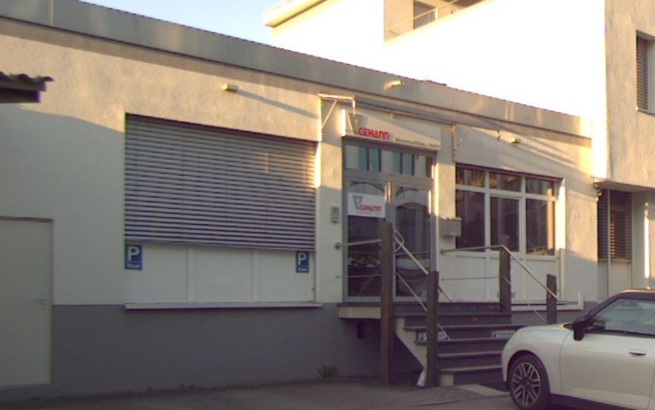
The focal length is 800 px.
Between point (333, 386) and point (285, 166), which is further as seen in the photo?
point (285, 166)

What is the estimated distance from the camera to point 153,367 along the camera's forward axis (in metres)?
11.5

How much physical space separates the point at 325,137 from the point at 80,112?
361 centimetres

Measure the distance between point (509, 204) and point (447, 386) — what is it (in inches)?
365

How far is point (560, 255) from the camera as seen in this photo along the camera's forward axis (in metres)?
16.2

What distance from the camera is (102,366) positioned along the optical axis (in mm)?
11221

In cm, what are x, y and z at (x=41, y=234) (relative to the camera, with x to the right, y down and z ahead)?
(-351, 39, 1109)

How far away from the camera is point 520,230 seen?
51.4ft

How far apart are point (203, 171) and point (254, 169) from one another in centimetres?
80

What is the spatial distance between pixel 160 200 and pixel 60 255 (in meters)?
1.49

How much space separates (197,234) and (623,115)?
381 inches

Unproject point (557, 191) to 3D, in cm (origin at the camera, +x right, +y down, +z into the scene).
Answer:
(478, -31, 1630)

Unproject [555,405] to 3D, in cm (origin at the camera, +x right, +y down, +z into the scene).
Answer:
(255, 217, 866)

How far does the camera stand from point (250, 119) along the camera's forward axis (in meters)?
12.7

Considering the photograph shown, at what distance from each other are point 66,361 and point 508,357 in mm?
5696

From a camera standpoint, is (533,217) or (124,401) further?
(533,217)

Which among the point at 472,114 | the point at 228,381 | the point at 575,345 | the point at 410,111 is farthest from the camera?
the point at 472,114

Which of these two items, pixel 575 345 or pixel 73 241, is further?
pixel 73 241

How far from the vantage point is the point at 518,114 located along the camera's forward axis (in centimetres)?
1565

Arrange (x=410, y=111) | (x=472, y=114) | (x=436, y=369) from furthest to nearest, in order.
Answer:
(x=472, y=114), (x=410, y=111), (x=436, y=369)

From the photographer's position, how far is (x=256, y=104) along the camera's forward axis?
12.7 m

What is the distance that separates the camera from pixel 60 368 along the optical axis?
10.9m

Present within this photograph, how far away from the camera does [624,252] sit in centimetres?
1785
